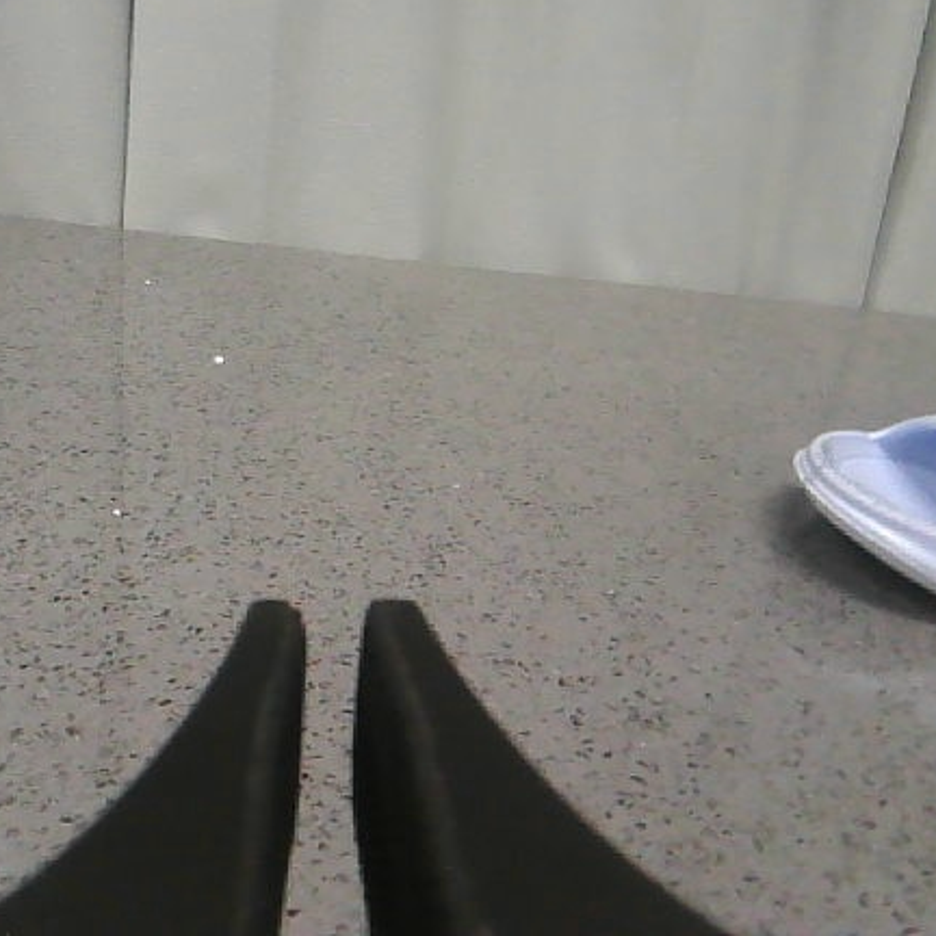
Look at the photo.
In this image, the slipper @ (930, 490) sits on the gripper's right.
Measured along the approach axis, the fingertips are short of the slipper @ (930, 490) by 0.210 meters.
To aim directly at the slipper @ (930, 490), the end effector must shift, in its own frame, down.
